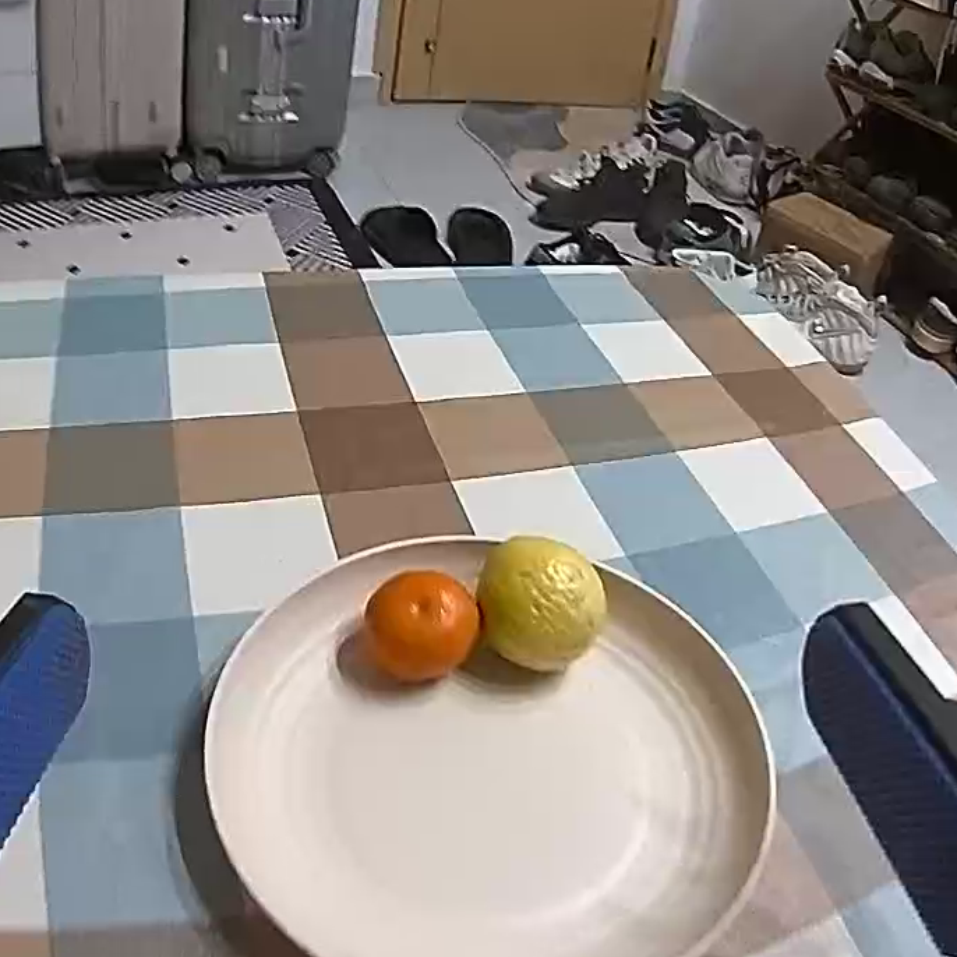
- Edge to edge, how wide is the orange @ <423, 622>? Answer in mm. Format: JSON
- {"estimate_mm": 42}
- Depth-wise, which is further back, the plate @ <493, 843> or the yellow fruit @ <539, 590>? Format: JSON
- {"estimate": "yellow fruit"}
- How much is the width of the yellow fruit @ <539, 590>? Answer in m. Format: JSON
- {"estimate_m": 0.047}
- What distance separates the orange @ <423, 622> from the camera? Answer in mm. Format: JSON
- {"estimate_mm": 299}
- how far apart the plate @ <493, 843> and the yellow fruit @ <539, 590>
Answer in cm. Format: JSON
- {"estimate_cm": 9.4}
